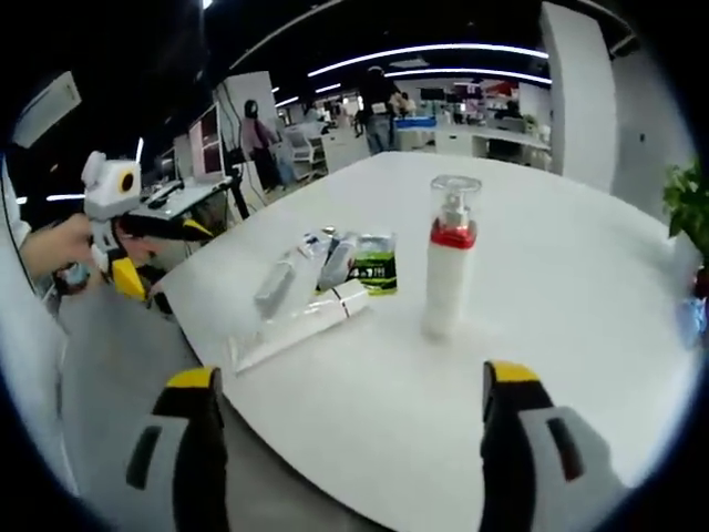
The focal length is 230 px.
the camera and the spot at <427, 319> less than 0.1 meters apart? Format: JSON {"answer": false}
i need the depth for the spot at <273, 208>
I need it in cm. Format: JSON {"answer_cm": 66.5}
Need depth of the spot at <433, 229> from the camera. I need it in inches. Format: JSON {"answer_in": 7.1}
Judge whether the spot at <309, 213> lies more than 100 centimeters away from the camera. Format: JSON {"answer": false}
